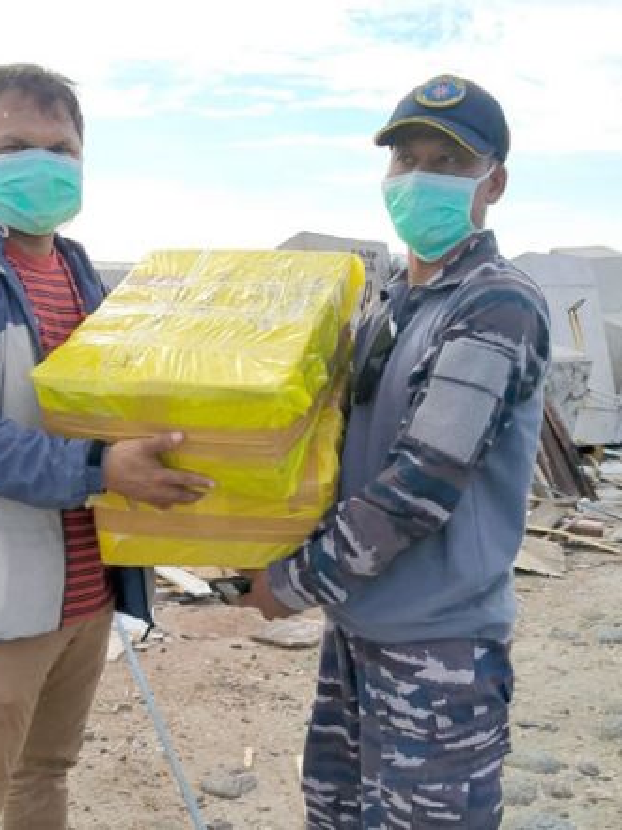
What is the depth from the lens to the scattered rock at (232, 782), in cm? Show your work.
Edge pixels: (200, 790), (257, 780)
True size across the view ≈ 22.1 cm
Size in pixels = √((257 − 200)² + (790 − 780)²) = 58 px
Focal length ≈ 1080 px
Distance = focal length × true size ÷ size in pixels = 1080 × 22.1 ÷ 58 = 411.5 cm
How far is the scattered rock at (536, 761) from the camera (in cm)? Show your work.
Edge pixels: (506, 763), (565, 765)
True size across the view ≈ 24.5 cm
Size in pixels = √((565 − 506)² + (765 − 763)²) = 59 px
Distance = focal length × true size ÷ size in pixels = 1080 × 24.5 ÷ 59 = 448.5 cm
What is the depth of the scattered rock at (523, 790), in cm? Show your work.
Edge pixels: (503, 789), (540, 789)
True size across the view ≈ 14.3 cm
Size in pixels = 540 − 503 = 37 px
Distance = focal length × true size ÷ size in pixels = 1080 × 14.3 ÷ 37 = 417.4 cm
